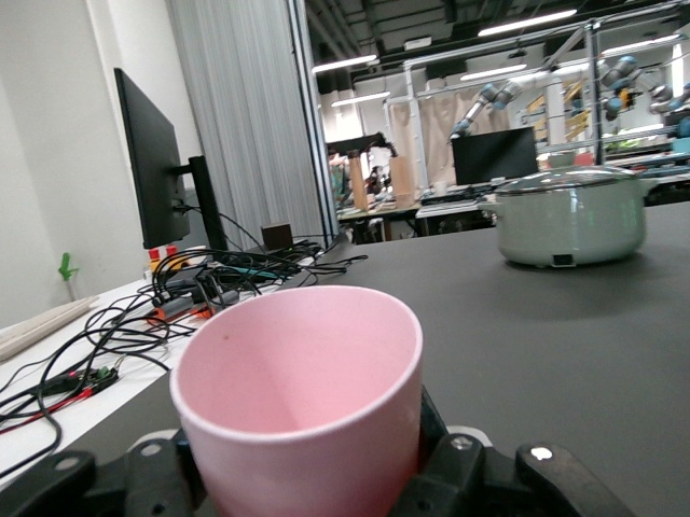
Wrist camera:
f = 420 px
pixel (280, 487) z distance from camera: 9.0 centimetres
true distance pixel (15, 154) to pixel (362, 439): 285.9 centimetres
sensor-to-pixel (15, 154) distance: 222.8 centimetres
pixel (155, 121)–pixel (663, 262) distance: 101.0 centimetres
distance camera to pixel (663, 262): 65.1 centimetres
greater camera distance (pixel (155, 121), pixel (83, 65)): Pixel (83, 65)
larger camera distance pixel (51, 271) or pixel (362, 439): Pixel (51, 271)
